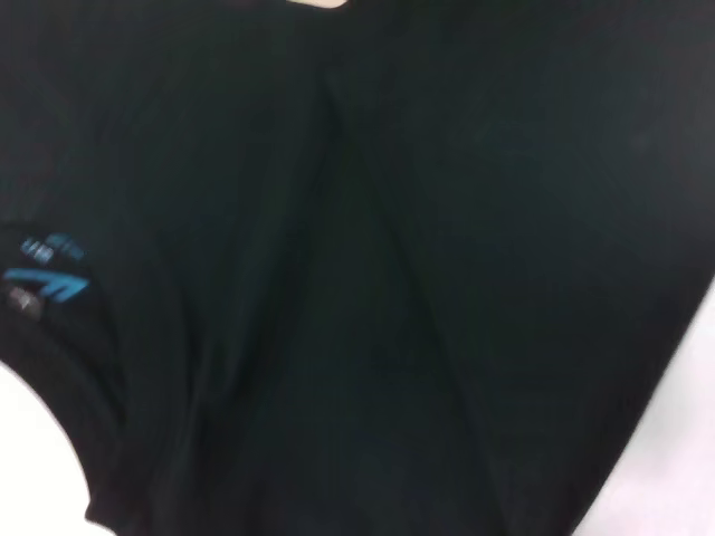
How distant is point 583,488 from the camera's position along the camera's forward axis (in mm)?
207

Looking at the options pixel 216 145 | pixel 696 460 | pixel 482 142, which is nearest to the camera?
pixel 696 460

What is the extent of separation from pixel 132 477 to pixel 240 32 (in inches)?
7.08

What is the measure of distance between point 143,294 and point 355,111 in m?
0.111

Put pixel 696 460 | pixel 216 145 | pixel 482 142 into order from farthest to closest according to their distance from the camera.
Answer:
pixel 216 145
pixel 482 142
pixel 696 460

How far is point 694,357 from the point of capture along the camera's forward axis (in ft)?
0.662

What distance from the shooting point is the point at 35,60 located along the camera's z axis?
0.311 metres

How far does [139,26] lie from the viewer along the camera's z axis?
29.4cm

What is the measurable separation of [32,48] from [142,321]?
0.473 feet

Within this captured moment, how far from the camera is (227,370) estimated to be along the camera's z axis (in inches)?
9.91

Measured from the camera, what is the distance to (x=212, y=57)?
277 millimetres

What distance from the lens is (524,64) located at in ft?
0.758

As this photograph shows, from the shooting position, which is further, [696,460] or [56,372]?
[56,372]

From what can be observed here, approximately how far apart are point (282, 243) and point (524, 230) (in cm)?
8.9

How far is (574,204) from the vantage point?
219mm

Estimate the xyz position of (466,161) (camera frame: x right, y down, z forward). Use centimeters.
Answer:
(3.5, -3.7, 23.3)

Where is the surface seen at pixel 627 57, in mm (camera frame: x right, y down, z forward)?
(84, -68, 219)

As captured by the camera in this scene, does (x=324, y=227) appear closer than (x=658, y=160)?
No

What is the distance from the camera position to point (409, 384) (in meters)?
0.231

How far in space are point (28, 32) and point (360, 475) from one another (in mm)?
251

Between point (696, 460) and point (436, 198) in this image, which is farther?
point (436, 198)

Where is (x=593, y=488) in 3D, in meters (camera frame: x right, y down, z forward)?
(0.069, 0.066, 0.206)

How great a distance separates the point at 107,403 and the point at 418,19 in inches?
7.46
